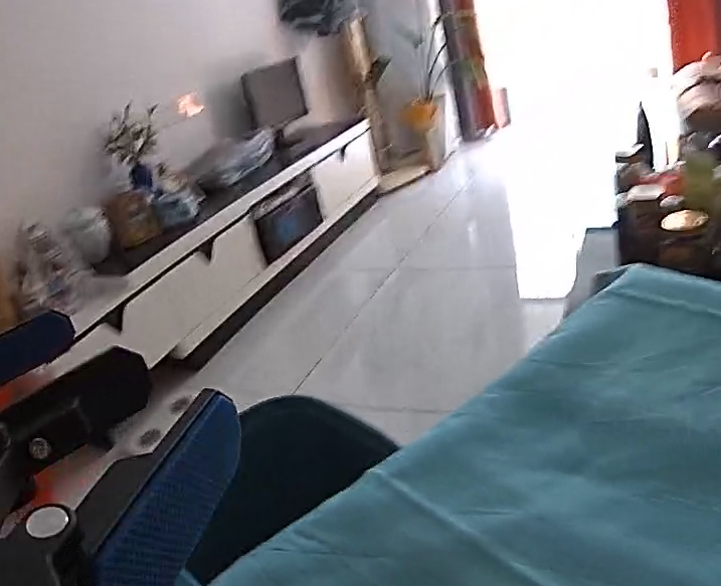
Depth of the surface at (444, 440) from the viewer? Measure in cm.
35.2 cm
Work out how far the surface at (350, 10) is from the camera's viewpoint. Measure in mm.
3082 mm
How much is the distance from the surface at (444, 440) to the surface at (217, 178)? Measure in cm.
220.9 cm
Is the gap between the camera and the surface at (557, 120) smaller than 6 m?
Yes
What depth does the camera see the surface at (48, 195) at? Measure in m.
1.854 m
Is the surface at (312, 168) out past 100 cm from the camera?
Yes
